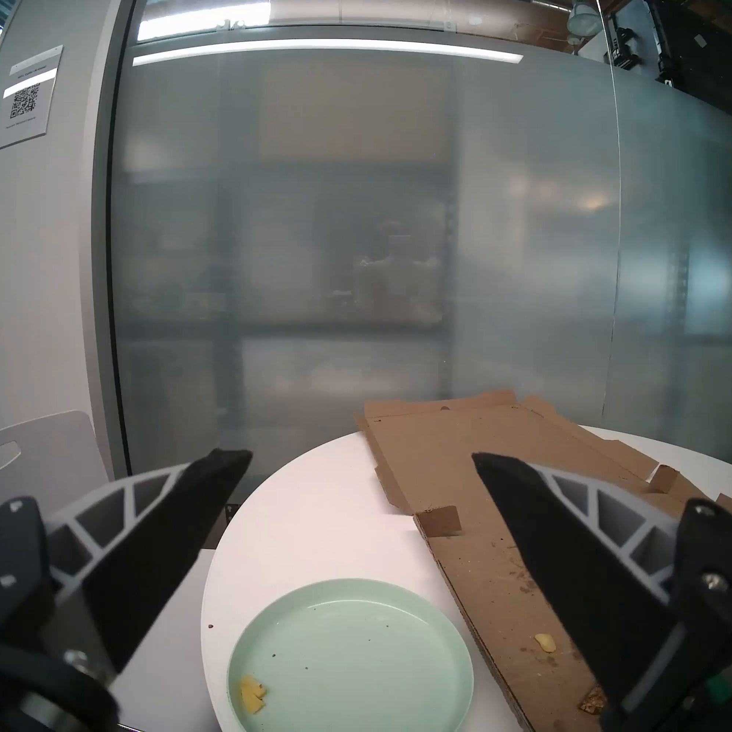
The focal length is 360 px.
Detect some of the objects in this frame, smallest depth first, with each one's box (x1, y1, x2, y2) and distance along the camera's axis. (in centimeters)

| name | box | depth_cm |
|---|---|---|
| yellow food scrap | [240, 674, 266, 714] | 22.2 |
| light green plate | [228, 579, 473, 732] | 26.6 |

